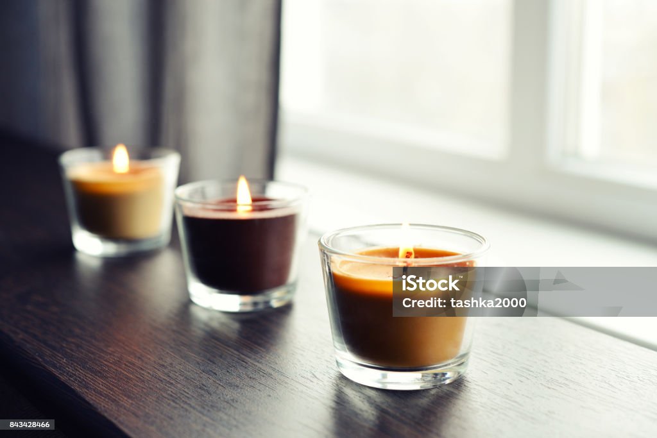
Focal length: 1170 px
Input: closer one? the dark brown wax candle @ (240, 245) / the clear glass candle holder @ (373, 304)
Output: The clear glass candle holder
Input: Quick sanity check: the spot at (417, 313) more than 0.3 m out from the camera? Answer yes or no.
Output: Yes
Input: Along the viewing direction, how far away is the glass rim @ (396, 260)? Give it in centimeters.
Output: 61.4 cm
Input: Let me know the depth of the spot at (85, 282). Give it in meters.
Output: 0.821 m
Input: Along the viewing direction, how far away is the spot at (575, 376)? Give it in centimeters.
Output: 63.8 cm
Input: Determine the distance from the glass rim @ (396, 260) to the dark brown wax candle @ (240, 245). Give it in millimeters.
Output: 158 mm
